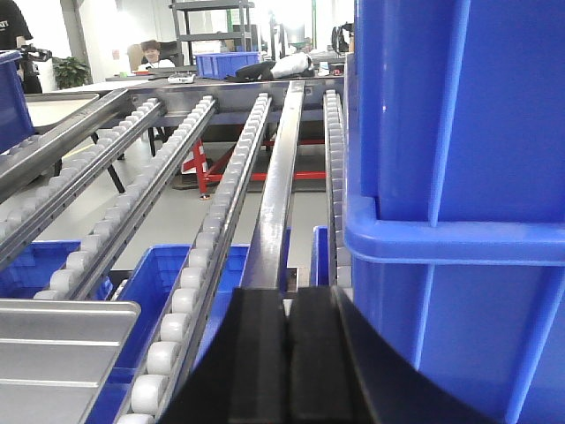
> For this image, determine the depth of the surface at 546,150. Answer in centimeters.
21.0 cm
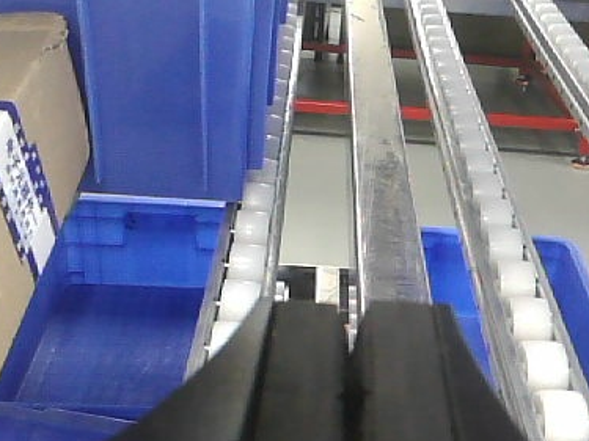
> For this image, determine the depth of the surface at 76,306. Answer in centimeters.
109.6 cm
